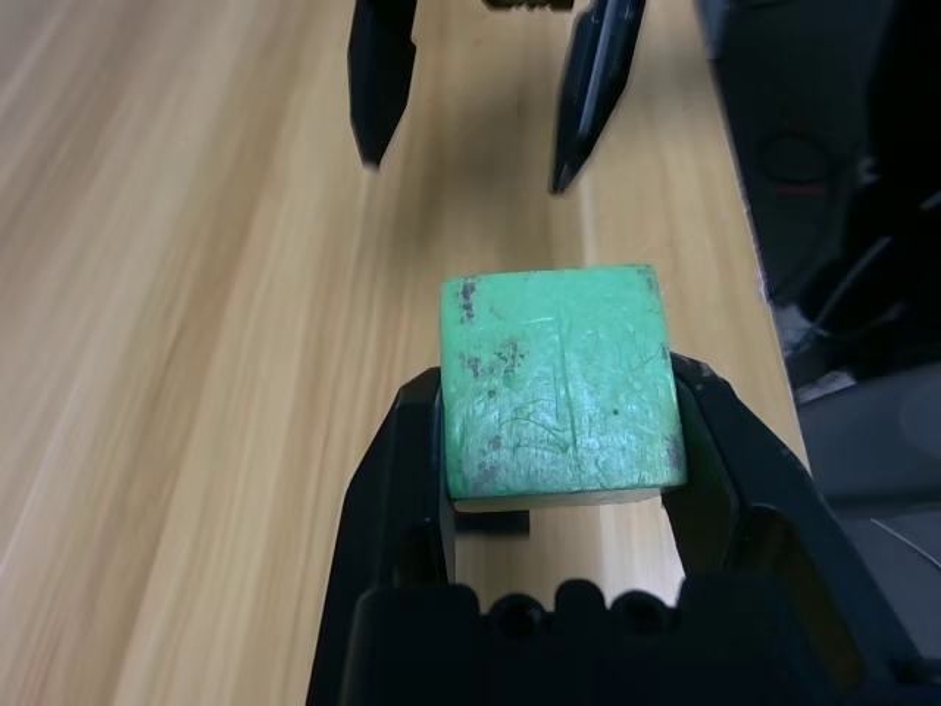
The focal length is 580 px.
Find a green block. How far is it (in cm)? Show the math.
Position in the image: (560, 393)
Edges: (442, 396), (673, 380)
Apparent span = sqrt((673 - 442)**2 + (396 - 380)**2) = 232 px
Real span ~ 4.1 cm
Depth = focal length * real span / apparent span = 580 * 4.1 / 232 = 10.2 cm
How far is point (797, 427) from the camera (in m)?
0.264
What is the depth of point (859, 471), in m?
0.387
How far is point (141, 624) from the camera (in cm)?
27.1
